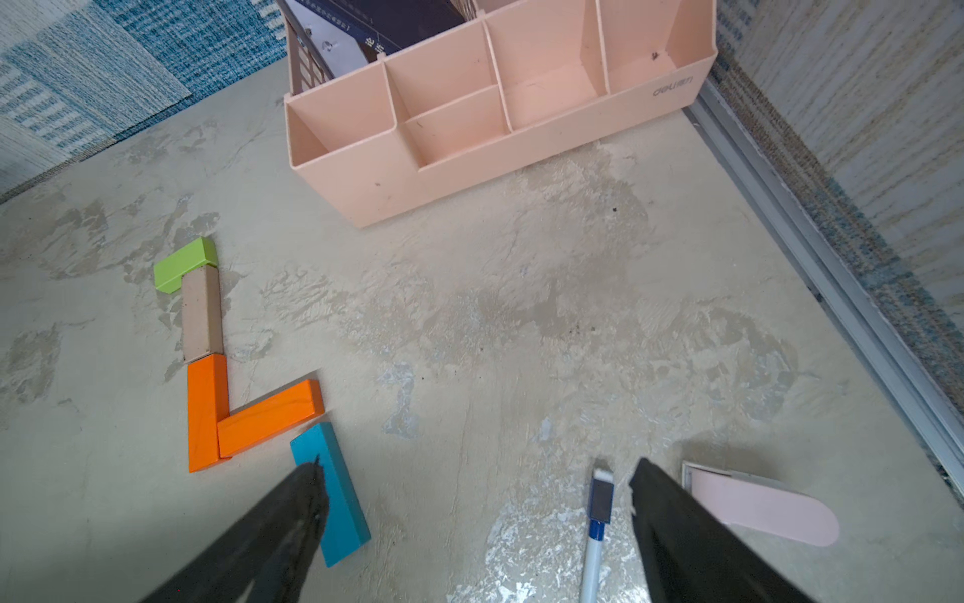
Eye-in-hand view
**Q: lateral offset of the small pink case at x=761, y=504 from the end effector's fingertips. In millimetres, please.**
Right 156 millimetres.

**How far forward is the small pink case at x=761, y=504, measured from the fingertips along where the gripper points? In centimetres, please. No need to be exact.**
6 centimetres.

